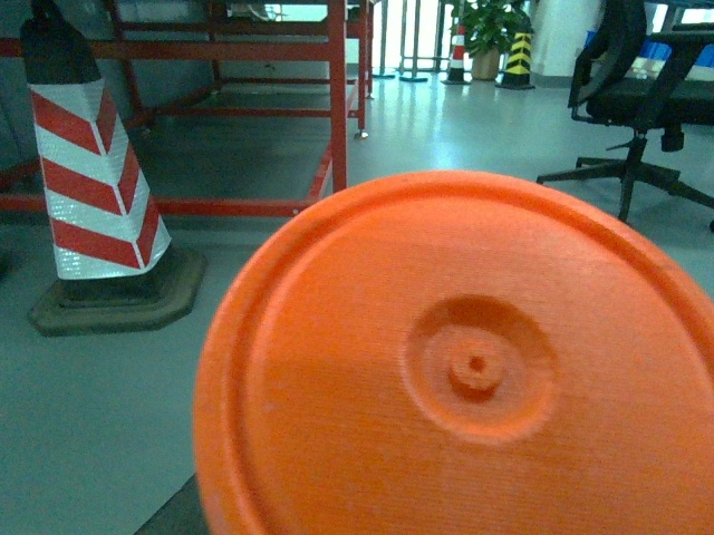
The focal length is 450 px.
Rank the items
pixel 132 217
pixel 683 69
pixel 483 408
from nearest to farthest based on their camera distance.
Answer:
pixel 483 408 → pixel 132 217 → pixel 683 69

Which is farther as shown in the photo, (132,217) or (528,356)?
(132,217)

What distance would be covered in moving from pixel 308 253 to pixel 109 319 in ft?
3.637

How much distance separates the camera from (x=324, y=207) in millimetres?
84

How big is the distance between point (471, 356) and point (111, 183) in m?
1.075

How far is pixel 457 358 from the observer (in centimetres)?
7.3

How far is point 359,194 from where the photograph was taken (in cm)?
8.5

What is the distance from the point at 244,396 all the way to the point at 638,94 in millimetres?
1687

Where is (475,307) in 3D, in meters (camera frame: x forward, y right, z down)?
(0.077, 0.019, 0.005)

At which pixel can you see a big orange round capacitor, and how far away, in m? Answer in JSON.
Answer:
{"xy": [468, 368], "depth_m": 0.071}

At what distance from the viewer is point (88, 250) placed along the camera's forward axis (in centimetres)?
100.9

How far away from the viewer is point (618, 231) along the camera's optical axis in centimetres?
7.9

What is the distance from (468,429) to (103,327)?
1133mm

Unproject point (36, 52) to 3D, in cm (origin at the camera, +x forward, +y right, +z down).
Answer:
(85.4, -62.5, -43.1)

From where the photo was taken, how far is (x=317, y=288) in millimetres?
79

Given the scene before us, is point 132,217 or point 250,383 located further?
point 132,217

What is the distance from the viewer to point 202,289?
1189mm

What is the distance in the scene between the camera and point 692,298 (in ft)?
0.250
